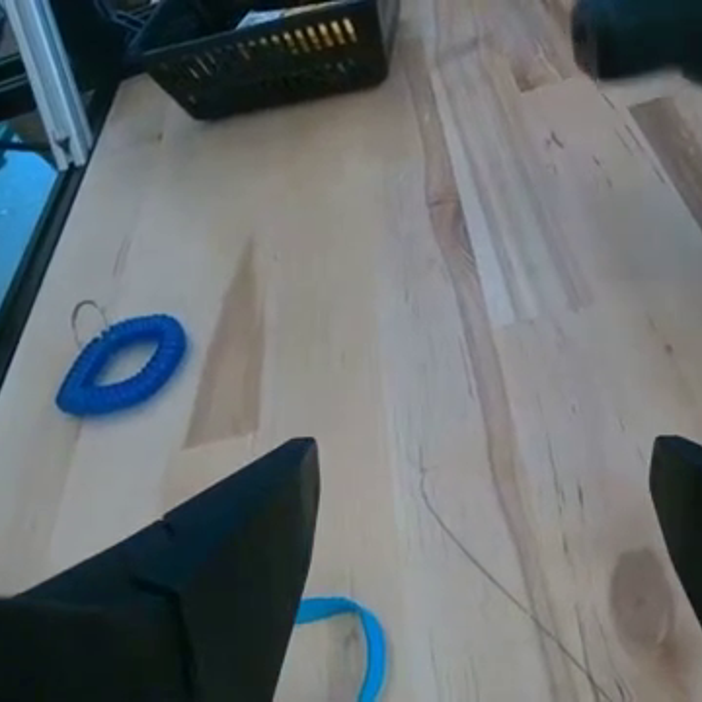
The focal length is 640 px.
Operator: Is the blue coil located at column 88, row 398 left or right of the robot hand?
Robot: left
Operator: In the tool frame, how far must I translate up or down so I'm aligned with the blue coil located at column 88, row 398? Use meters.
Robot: 0.055 meters down
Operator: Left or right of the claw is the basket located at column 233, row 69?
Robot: left
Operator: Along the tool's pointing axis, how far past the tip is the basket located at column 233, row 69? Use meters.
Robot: 0.299 meters
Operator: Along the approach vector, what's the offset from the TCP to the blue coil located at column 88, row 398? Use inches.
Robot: 5.6 inches
